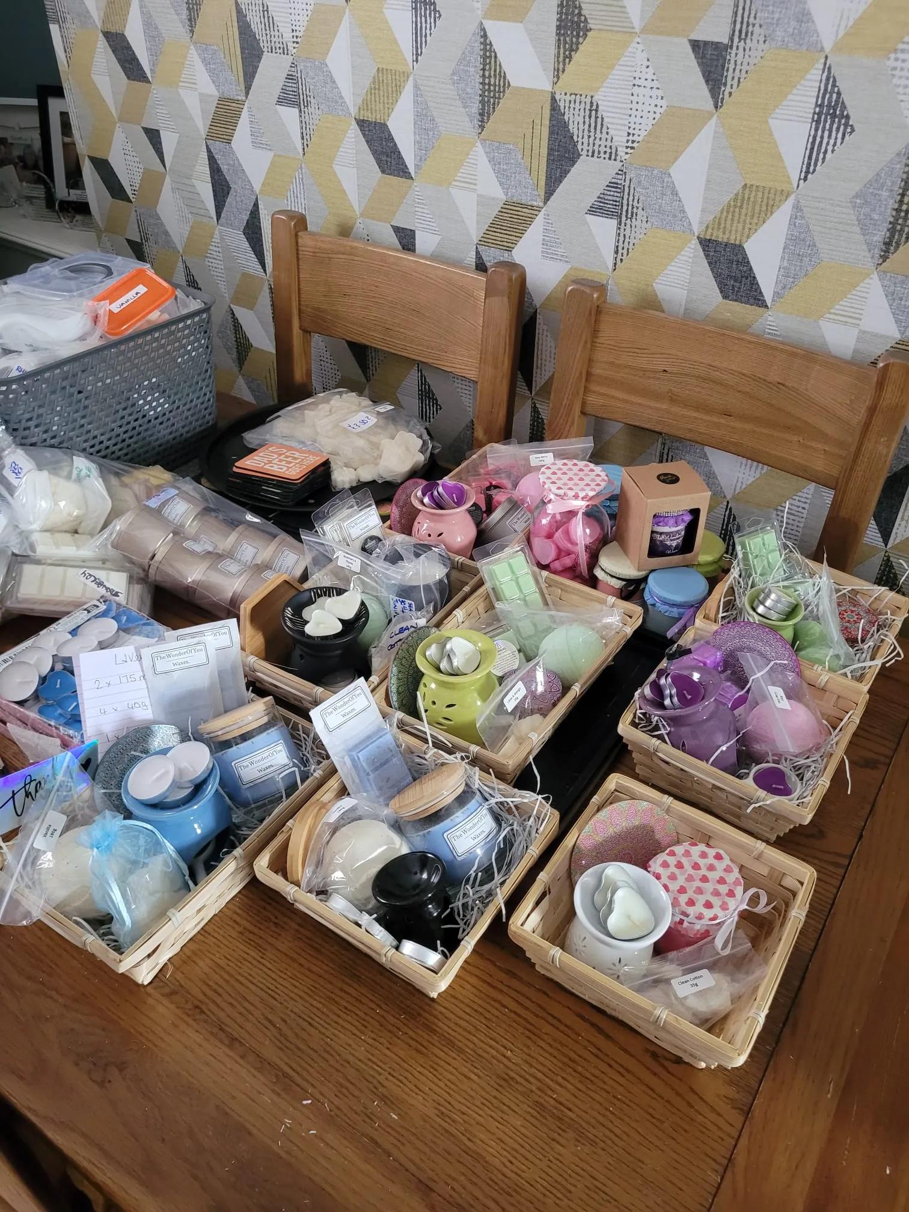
- how wide would u say the small gift basket seen at (405,846) is
No need to be exact.
- 21 cm
- how wide would u say the blue ombre candle jar seen at (255,755) is
No need to be exact.
- 7 cm
- how wide would u say the heart patterned fabric lid seen at (698,881) is
No need to be exact.
- 7 cm
- what depth is the handwritten note card seen at (112,694) at
No need to be exact.
- 102 cm
- What is the Euclidean distance between the clear plastic bag of wax melts seen at (350,436) and the heart patterned fabric lid seen at (698,881)? No need to be exact.
- 73 cm
- Which object has the greater depth, the square bamboo basket seen at (200,896) or the clear plastic bag of wax melts seen at (350,436)?
- The clear plastic bag of wax melts
- distance from camera to the small gift basket seen at (405,846)? No need to be exact.
- 92 cm
